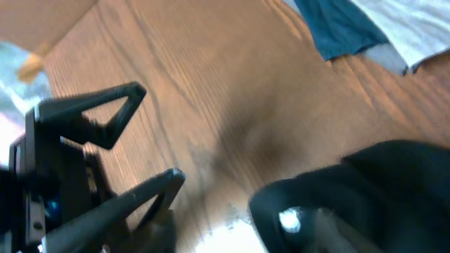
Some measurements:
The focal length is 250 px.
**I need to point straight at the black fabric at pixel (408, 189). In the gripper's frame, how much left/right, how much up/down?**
right 16.5 cm / down 8.1 cm

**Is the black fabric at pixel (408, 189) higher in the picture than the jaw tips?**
yes

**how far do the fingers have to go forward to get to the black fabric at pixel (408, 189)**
13.5 cm

